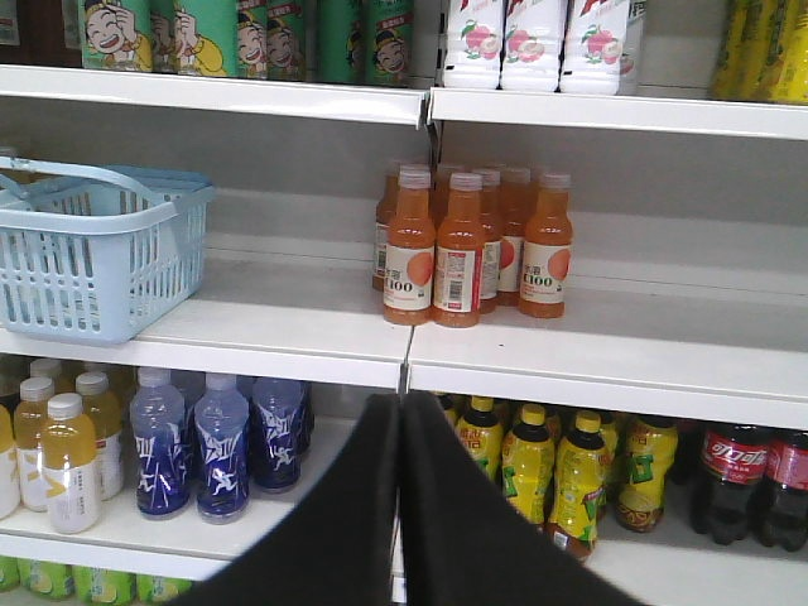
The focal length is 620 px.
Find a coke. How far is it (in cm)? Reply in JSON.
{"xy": [734, 448], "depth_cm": 84.0}
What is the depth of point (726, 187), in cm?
94.9
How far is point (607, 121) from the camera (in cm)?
59.7
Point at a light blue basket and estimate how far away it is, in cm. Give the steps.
Position in the image: (102, 245)
Endpoints: (93, 344), (108, 166)
Span in pixels = sqrt((108 - 93)^2 + (344 - 166)^2) = 179 px
Actual span ≈ 19.9 cm
Depth = focal length * actual span / span in pixels = 620 * 19.9 / 179 = 68.9 cm
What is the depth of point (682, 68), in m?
0.898
